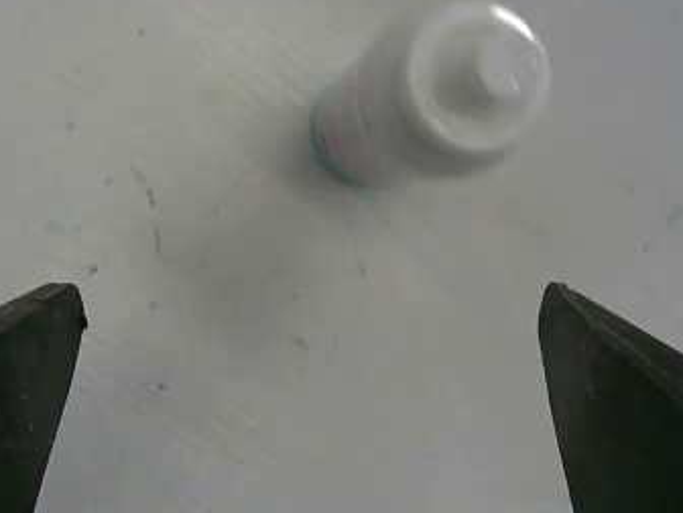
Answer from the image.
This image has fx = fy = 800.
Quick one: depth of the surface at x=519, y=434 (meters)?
0.328m.
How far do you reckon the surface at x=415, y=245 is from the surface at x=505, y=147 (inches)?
5.5in.
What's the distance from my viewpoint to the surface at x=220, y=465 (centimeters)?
31.0cm.
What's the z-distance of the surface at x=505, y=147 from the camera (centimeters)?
17.5cm.
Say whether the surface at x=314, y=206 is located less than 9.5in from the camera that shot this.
No.
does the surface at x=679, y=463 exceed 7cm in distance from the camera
Yes.
